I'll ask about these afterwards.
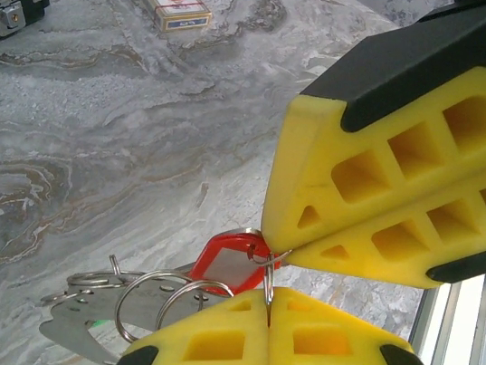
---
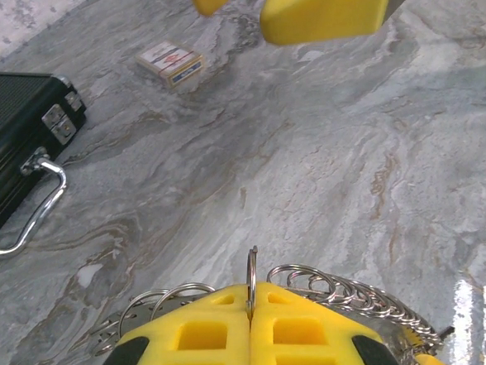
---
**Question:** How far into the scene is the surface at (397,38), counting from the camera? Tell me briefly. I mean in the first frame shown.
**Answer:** About 7.7 cm from the camera.

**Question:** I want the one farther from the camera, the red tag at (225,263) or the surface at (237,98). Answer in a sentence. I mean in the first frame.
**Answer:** The surface at (237,98) is deeper.

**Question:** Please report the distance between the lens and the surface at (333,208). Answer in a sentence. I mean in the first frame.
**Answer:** It's 7.5 cm away.

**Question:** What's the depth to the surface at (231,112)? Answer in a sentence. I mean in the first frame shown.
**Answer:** It's 34.9 cm away.

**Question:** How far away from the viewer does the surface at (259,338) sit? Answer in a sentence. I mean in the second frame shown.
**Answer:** Its depth is about 6.3 cm.

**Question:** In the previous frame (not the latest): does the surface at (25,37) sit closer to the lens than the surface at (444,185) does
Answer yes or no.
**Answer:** no

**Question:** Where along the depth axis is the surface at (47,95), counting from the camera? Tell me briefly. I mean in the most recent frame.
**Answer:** 34.3 cm.

